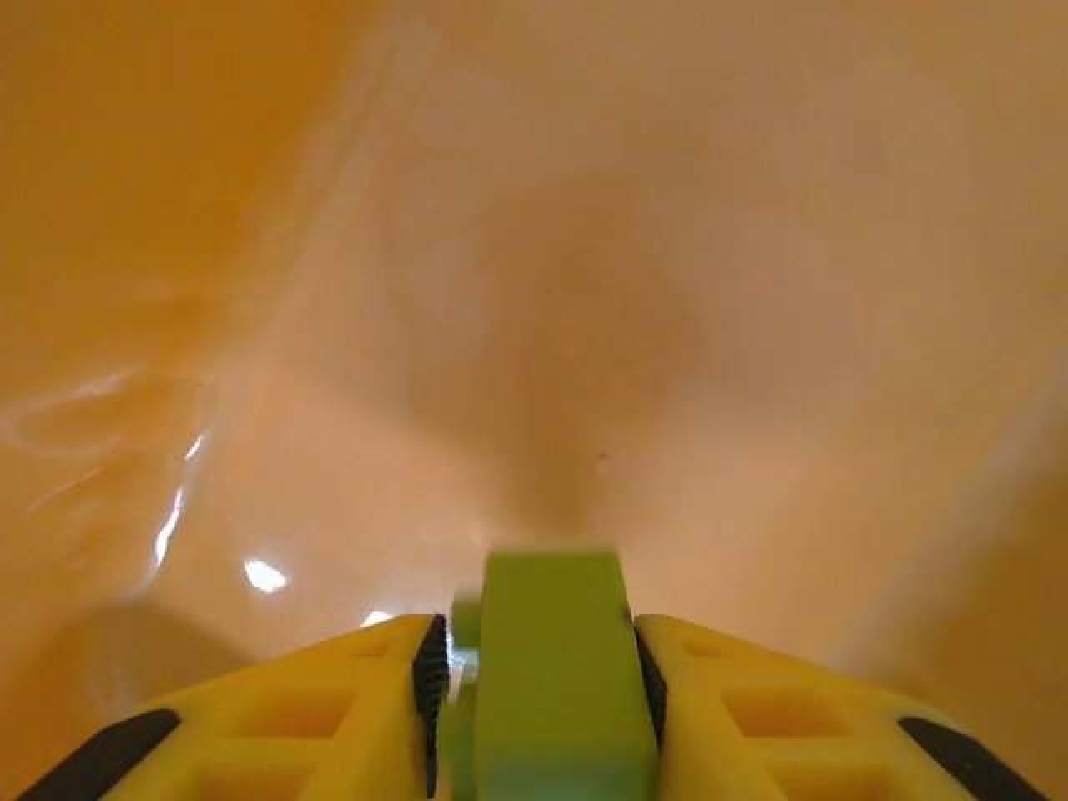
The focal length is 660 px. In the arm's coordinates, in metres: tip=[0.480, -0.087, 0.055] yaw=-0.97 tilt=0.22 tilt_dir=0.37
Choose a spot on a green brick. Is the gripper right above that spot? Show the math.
Green brick: at (561, 710)
Where the gripper would land: (534, 645)
Gap right in the image ≈ 0.003 m
Gap up in the image ≈ 0.006 m, ignoring height (the point only appears below the landing spot because of the viewpoint)
Image right, in the arm's axes = (cos(yaw), sin(yaw)) = (cos(-0.97), sin(-0.97)) = (0.565, -0.825)
Image up, in the arm's axes = (-sin(yaw), cos(yaw)) = (0.825, 0.565)
Move = gap right * image right + gap up * image up = 0.003 * (0.565, -0.825) + 0.006 * (0.825, 0.565) = (0.007, 0.001) m
Goal = tip + move = (0.480, -0.087) + (0.007, 0.001) = (0.487, -0.086) m
Distance to move = sqrt(0.007^2 + 0.001^2) = 0.007 m
Lined up (within 0.02 m)? 0.007 < 0.02, so yes
